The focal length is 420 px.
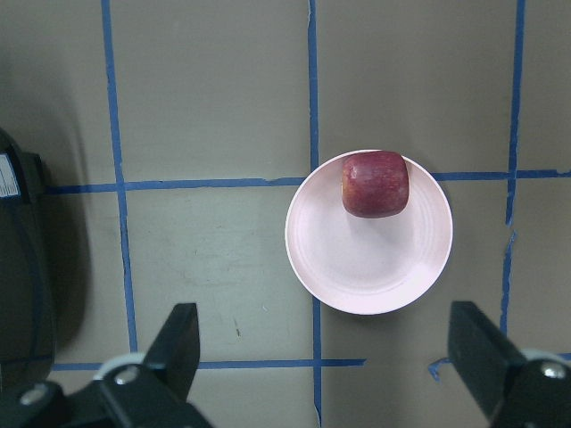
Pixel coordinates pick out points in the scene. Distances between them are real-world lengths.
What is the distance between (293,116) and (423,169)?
165 mm

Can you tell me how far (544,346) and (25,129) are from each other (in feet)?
2.320

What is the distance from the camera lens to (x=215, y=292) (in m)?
0.533

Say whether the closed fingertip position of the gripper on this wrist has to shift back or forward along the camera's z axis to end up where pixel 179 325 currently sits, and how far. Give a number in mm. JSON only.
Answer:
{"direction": "back", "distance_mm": 32}

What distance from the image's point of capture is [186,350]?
129mm

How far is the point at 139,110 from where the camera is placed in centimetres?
50.0

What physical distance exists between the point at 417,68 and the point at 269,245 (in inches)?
10.90

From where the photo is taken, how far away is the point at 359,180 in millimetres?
440

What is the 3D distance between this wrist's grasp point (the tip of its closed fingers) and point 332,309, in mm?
387

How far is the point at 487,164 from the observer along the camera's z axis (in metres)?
0.506

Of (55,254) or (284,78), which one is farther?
(55,254)

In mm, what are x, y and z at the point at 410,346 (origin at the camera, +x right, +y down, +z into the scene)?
(153, 174, 541)

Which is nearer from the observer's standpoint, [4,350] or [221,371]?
[4,350]

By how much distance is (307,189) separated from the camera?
1.604ft

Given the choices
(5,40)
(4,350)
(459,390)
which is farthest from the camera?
(459,390)

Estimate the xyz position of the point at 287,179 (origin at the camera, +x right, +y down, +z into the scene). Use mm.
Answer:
(-6, -40, 511)

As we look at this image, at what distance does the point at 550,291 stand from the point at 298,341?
0.326 m

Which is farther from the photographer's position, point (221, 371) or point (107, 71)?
point (221, 371)

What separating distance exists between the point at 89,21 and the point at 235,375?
472 millimetres

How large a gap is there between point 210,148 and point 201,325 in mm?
228

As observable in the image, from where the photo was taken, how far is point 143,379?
101mm

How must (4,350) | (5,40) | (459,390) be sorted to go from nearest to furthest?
(4,350)
(5,40)
(459,390)

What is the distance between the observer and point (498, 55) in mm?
487

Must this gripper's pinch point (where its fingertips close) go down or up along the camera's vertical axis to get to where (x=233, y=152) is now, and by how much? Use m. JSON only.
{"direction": "up", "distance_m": 0.111}

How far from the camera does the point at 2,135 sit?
42.8 cm

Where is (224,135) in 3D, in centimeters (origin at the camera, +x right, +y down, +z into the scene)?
(-8.3, -9.2, 50.4)

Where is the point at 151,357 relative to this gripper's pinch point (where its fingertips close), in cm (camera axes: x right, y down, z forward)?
(-4.9, 0.0, -4.8)
